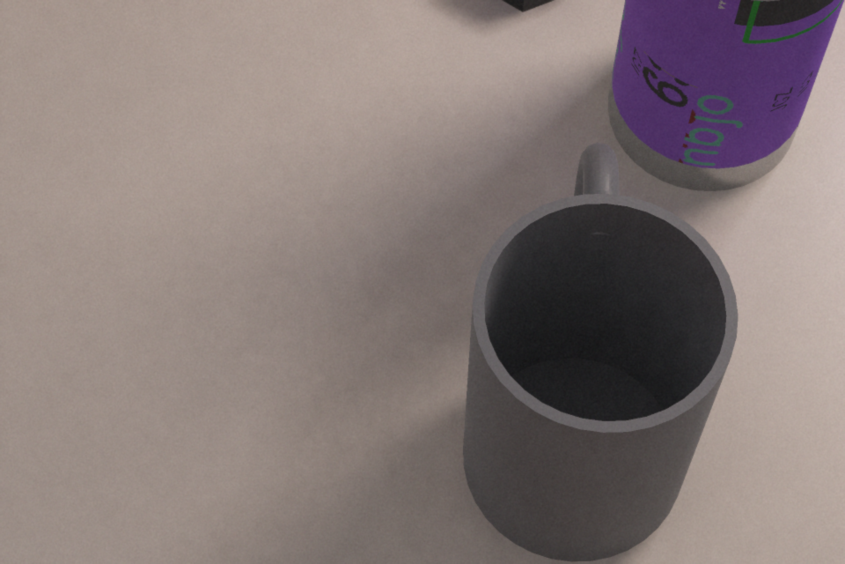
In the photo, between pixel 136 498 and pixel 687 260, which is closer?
pixel 687 260

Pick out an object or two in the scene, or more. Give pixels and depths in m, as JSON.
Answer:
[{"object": "mug", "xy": [595, 350], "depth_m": 0.551}]

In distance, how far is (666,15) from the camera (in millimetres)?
520

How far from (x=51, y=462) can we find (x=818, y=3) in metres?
0.27

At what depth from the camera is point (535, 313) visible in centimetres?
52.2

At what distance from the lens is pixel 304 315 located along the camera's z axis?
0.57 meters

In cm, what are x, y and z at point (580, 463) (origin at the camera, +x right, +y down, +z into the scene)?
(4.1, 4.7, 46.1)

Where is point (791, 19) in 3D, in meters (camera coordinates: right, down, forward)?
(0.105, -0.075, 0.505)

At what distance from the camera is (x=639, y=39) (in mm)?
544

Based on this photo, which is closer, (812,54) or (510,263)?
(510,263)

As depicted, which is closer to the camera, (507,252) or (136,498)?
(507,252)

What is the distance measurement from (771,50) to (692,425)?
12.3 centimetres

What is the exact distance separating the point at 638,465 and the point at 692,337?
5.0 cm

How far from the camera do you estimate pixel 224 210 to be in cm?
58.6

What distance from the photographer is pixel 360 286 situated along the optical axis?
1.882ft

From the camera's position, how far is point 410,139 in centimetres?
59.9

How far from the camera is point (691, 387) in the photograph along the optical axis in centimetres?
51.1

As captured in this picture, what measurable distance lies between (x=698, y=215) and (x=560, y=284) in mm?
94
